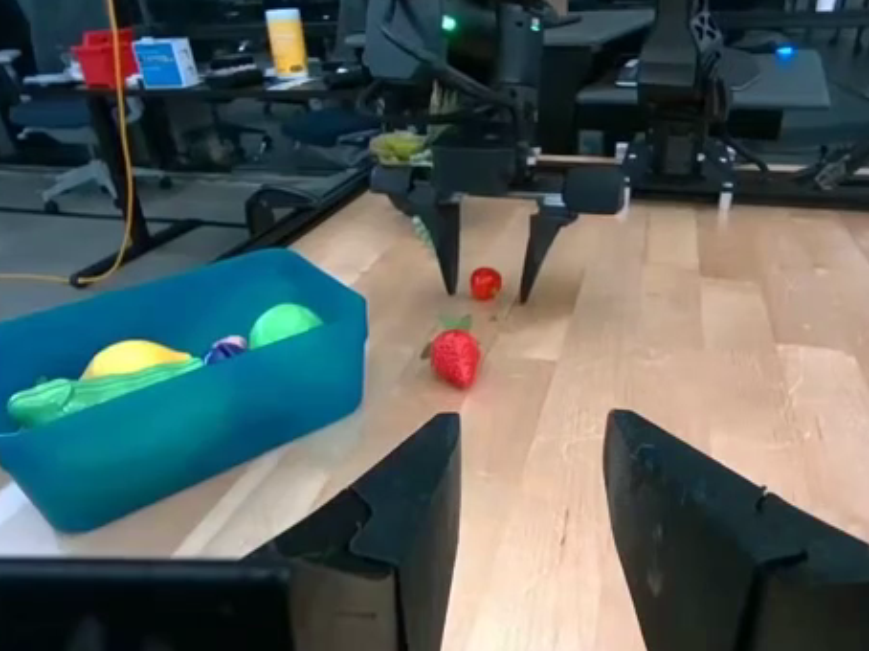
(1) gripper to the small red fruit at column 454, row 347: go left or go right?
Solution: left
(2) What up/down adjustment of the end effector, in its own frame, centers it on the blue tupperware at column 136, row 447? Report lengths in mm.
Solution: down by 91
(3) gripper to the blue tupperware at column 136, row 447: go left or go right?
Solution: left
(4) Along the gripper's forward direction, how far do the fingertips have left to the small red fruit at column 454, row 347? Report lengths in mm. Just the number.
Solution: 258
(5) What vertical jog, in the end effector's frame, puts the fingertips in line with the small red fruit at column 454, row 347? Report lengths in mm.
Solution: down by 81
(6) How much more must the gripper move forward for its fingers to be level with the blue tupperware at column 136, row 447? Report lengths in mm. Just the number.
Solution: 155
